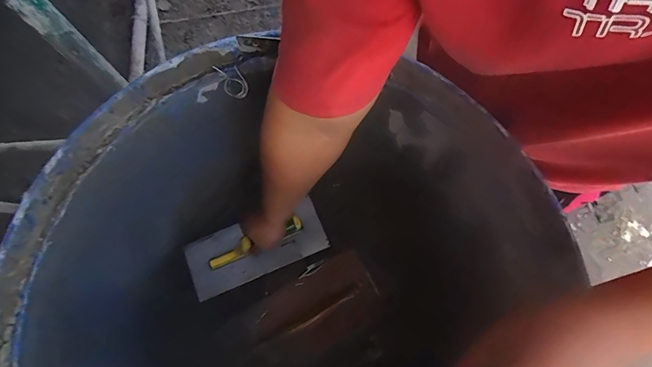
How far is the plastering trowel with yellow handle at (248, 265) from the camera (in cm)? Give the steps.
Edges: (191, 275), (319, 219)
True size ≈ 27.0 cm
Size in pixels = √((319 − 191)² + (275 − 219)²) = 140 px
Focal length ≈ 370 px
Depth = focal length × true size / size in pixels = 370 × 27.0 / 140 = 71.4 cm
